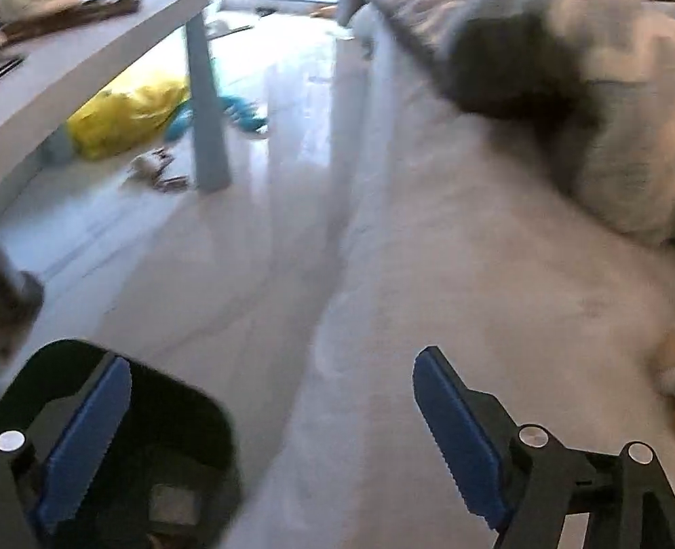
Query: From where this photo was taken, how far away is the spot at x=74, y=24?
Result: 40.5 cm
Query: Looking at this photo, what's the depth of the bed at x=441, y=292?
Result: 21.2 cm
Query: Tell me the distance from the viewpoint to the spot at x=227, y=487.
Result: 28.7 cm
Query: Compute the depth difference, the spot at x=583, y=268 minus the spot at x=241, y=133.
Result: -80.3 cm
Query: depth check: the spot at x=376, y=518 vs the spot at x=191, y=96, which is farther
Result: the spot at x=191, y=96
